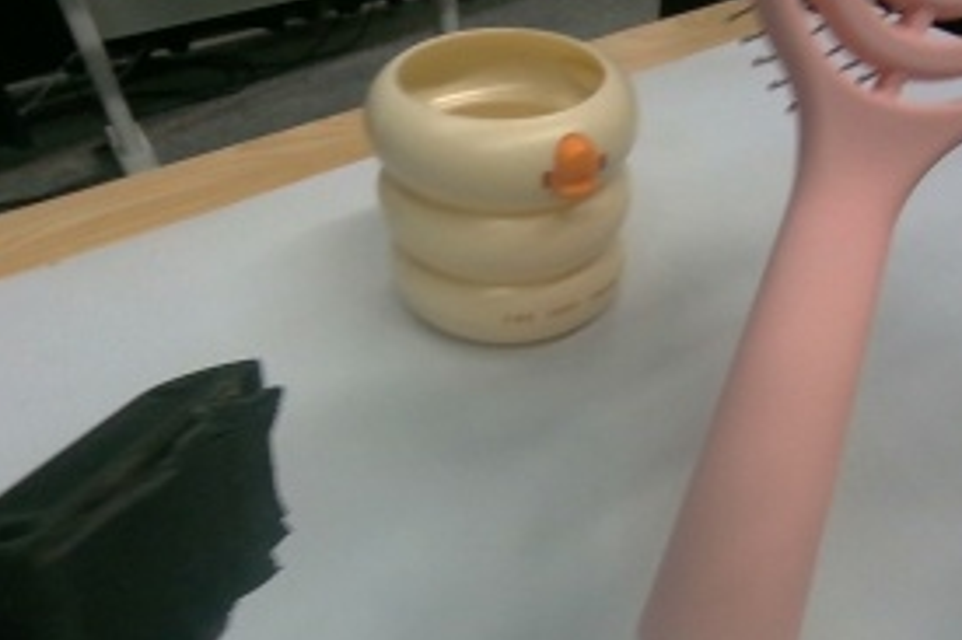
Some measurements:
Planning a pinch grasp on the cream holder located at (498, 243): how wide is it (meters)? About 0.096 meters
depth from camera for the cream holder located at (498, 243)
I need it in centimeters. About 27.9 centimeters
